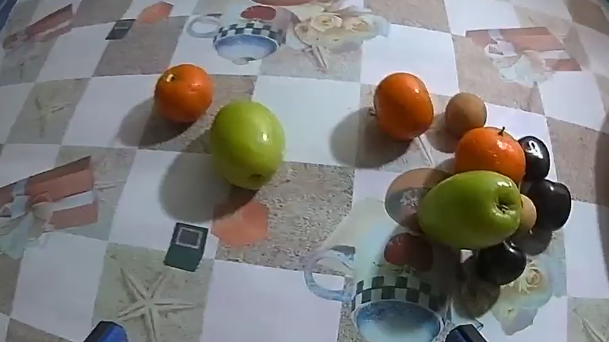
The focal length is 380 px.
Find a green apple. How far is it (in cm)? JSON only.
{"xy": [246, 133], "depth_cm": 18.1}
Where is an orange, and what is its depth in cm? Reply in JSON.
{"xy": [405, 108], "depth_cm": 18.5}
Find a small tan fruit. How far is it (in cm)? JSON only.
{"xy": [466, 111], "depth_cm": 19.4}
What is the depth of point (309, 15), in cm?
25.4
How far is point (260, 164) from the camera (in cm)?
18.1
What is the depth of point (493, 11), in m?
0.25
